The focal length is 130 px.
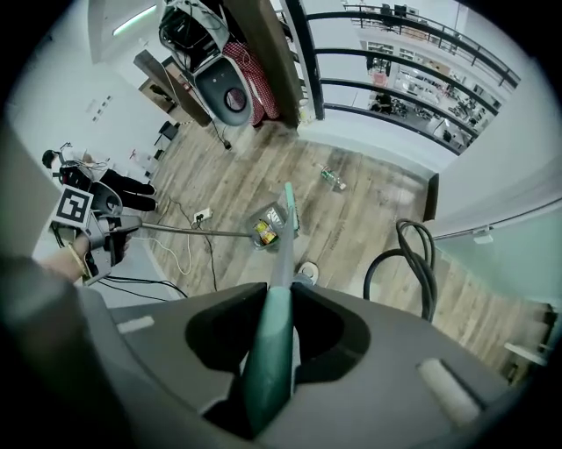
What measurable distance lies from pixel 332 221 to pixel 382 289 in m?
0.477

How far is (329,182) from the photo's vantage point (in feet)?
2.590

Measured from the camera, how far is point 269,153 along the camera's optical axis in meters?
0.993

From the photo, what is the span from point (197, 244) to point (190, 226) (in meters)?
0.210

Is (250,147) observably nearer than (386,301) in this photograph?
No

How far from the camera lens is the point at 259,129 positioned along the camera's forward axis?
3.623 feet

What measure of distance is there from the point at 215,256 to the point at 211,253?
0.185 ft

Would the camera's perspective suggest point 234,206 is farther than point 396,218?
Yes

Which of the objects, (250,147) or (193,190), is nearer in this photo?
(250,147)

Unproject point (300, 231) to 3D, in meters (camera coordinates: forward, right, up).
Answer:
(0.778, 0.113, -0.069)

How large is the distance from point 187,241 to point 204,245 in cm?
24.8

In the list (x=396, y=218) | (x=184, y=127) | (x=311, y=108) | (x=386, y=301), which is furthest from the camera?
(x=184, y=127)

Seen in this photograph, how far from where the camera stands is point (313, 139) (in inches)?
34.58

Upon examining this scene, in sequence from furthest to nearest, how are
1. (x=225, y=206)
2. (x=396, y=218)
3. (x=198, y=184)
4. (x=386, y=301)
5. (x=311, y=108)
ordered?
(x=198, y=184)
(x=225, y=206)
(x=311, y=108)
(x=396, y=218)
(x=386, y=301)

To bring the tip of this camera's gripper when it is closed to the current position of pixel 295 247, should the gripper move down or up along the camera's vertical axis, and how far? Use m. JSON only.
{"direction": "down", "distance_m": 0.113}

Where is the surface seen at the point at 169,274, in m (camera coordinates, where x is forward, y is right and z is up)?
(1.085, -1.184, -0.584)

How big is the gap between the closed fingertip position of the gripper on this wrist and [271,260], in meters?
0.717

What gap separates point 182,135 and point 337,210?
269.0cm

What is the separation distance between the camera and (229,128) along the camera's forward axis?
50.05 inches

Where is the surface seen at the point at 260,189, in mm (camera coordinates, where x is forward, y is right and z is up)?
(935, -154, 214)

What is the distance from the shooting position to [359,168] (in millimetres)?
748

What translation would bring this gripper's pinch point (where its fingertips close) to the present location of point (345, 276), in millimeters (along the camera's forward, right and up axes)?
(538, 351, -257)

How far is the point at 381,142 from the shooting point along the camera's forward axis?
0.639 m

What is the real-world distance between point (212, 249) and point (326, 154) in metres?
1.092

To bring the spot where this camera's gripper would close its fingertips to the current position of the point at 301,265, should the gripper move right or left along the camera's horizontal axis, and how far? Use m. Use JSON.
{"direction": "right", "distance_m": 0.121}

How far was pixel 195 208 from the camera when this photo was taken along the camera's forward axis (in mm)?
1128

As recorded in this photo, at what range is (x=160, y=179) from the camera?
1.618 metres
